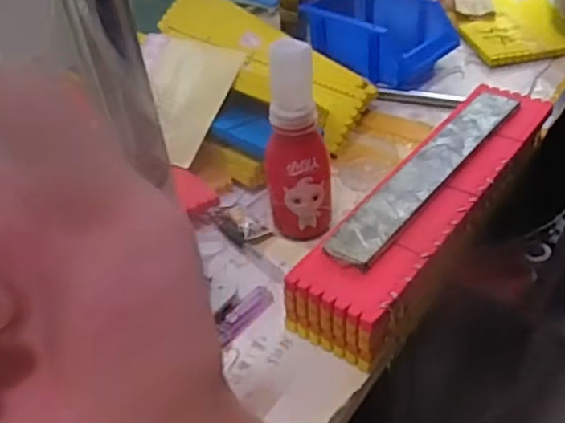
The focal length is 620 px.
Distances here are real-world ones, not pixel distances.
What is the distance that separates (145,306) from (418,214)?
0.370m

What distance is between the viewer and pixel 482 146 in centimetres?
57.9

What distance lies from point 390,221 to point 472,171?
10.8cm

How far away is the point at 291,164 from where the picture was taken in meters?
0.546

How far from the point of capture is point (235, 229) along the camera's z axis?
600 mm

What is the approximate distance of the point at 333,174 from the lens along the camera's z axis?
66.2 centimetres

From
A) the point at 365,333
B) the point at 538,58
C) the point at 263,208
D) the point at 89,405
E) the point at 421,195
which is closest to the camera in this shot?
the point at 89,405

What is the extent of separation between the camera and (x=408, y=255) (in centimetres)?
48.2

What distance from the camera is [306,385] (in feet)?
1.543

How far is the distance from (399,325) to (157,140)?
0.734 ft

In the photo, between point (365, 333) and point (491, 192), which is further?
point (491, 192)

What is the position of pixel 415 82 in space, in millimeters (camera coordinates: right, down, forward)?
(171, -166, 795)

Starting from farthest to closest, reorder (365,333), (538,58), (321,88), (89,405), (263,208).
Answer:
(538,58)
(321,88)
(263,208)
(365,333)
(89,405)

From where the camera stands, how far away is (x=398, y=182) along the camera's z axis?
0.536m

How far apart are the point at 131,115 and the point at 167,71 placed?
31.3cm

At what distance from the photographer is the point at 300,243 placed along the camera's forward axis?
1.951 ft

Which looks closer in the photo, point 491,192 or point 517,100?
point 491,192

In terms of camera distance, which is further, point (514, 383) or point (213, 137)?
point (514, 383)

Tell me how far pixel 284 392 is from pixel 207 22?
591 mm

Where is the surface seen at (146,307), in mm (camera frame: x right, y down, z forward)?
(-37, 26, 170)

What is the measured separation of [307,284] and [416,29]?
52.0cm

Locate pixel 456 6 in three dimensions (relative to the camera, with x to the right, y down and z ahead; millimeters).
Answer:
(254, -301, 902)

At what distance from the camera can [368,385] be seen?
47.1cm
